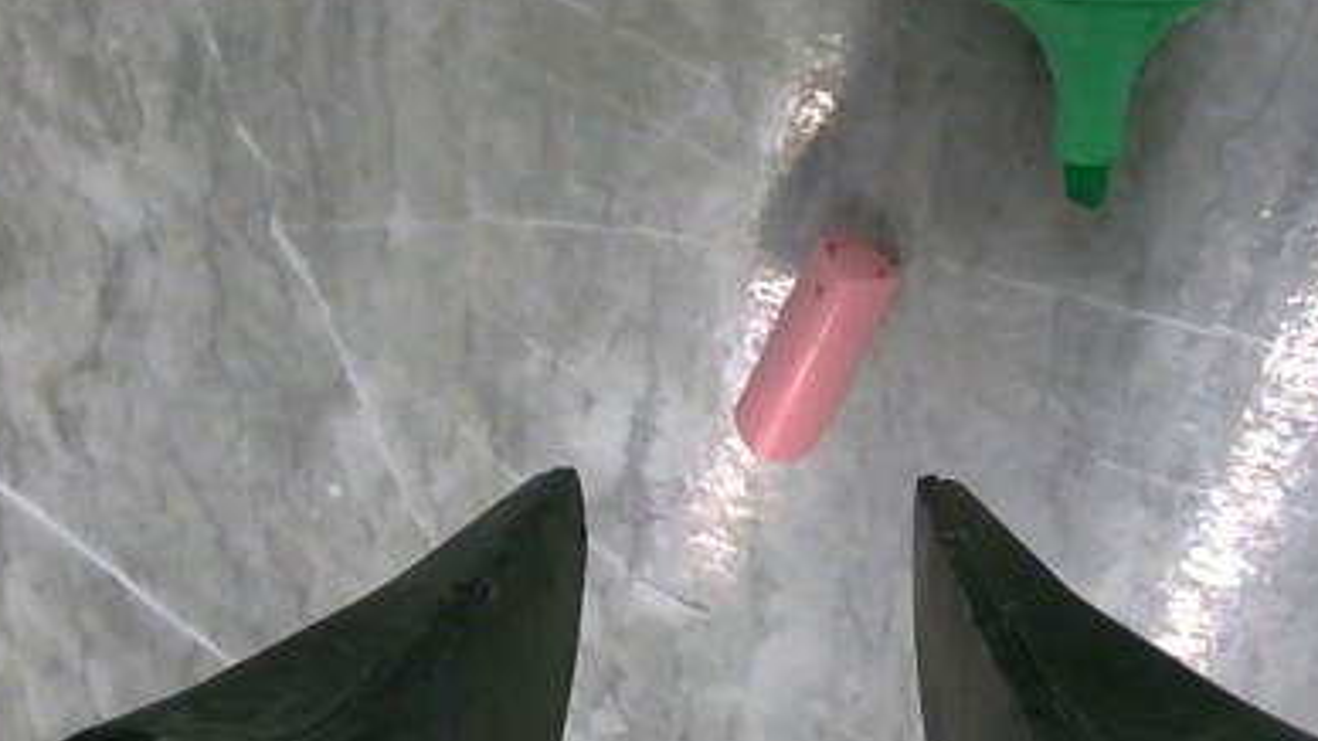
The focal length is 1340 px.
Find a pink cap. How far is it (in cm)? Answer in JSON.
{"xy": [827, 324], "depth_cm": 17.7}
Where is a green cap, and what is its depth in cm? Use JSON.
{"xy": [1098, 35], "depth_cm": 14.7}
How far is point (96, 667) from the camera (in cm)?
25.2
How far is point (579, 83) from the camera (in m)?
0.18
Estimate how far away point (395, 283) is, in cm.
20.0
